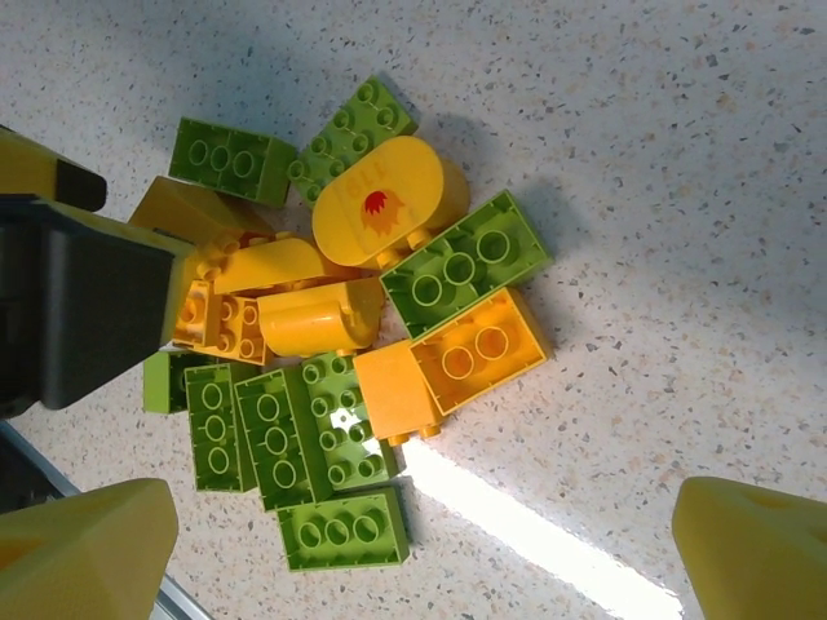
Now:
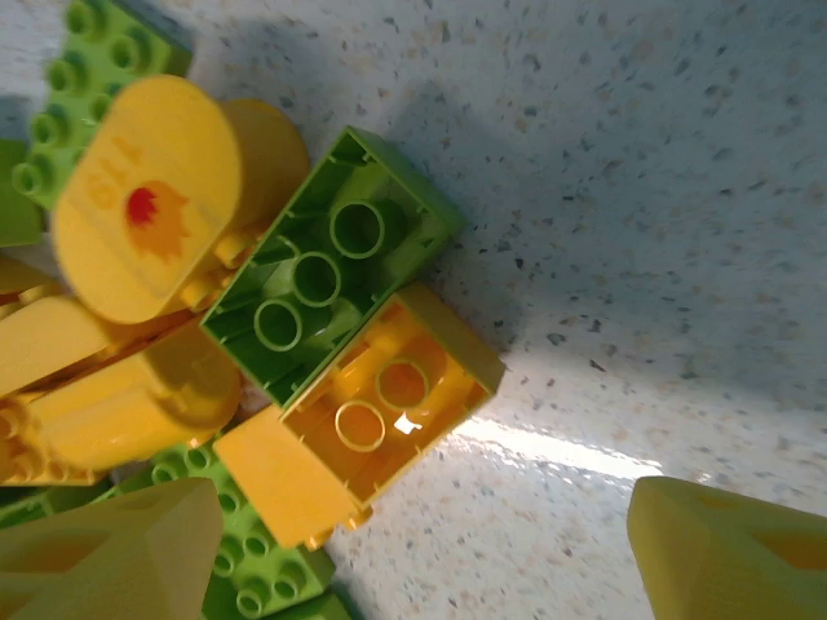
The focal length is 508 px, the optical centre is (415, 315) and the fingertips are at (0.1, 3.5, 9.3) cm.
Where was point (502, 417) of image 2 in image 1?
[544, 390]
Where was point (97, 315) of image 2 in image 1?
[323, 255]
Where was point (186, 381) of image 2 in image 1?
[359, 310]
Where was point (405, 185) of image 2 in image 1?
[529, 229]
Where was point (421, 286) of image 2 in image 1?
[517, 292]
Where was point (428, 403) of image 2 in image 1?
[504, 359]
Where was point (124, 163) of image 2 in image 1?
[374, 176]
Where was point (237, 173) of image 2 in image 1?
[438, 198]
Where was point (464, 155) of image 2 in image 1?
[564, 223]
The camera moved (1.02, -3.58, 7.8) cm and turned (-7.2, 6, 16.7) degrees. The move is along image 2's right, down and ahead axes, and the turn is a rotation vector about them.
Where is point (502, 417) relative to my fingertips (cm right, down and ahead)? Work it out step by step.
Same point in image 1: (544, 390)
Lens distortion: small
With the camera's turn undone = (544, 390) rotated by (7.2, -6, -16.7) degrees = (495, 294)
Parallax in y = 294 - 417 = -123 px
Pixels from centre = 294 - 315 = -21 px
Depth = (focal length * move down - pixels from centre * move ahead) / parallax = (508 * (-3.58) - (-21) * 7.8) / (-123) = (-1818.64 - (-163.8)) / (-123) = -1654.84 / (-123) = 13.5 cm
Right of the camera = (x - centre x) * depth / focal length = (502 - 415) * 13.5 / 508 = 2.3 cm
Down from the camera = (y - centre y) * depth / focal length = (417 - 315) * 13.5 / 508 = 2.7 cm
From the fingertips = (right, down, depth) - fingertips = (2.3, 2.7, 13.5) - (0.1, 3.5, 9.3) = (2.2, -0.8, 4.2) cm
Is that point where the fingertips would close? no
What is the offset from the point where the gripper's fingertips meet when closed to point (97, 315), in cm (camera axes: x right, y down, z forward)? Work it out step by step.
Same point in image 1: (323, 255)
Lens distortion: small
With the camera's turn undone = (323, 255) rotated by (7.2, -6, -16.7) degrees = (241, 226)
Parallax in x = 241 - 97 = 144 px
Pixels from centre = 241 - 415 = -174 px
Depth = (focal length * move right - pixels from centre * move ahead) / parallax = (508 * 1.02 - (-174) * 7.8) / 144 = (518.16 - (-1357.2)) / 144 = 1875.36 / 144 = 13.0 cm
Right of the camera = (x - centre x) * depth / focal length = (97 - 415) * 13.0 / 508 = -8.1 cm
Down from the camera = (y - centre y) * depth / focal length = (315 - 315) * 13.0 / 508 = 0.0 cm
From the fingertips = (right, down, depth) - fingertips = (-8.1, 0.0, 13.0) - (0.1, 3.5, 9.3) = (-8.2, -3.5, 3.7) cm
Is that point where the fingertips would close? no
